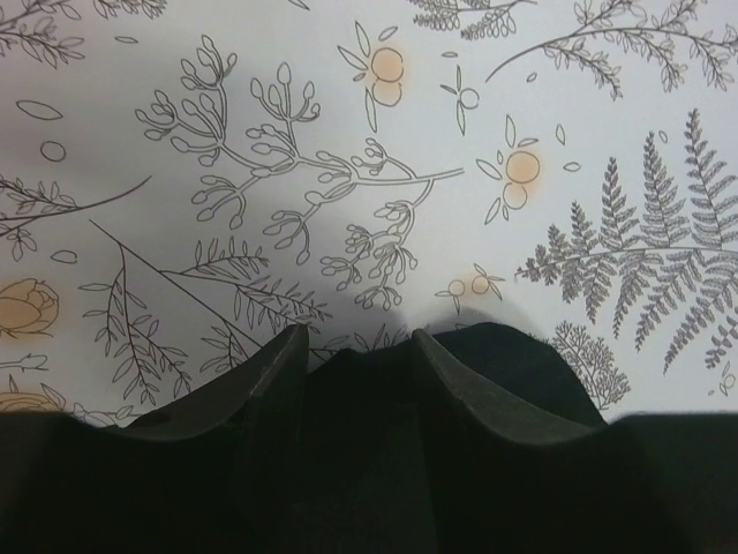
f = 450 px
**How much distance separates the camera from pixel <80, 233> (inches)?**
5.3

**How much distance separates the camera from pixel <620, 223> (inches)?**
6.6

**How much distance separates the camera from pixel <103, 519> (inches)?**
1.6

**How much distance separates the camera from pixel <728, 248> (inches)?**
7.1

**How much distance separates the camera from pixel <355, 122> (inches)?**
5.6

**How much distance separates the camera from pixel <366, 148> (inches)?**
5.7

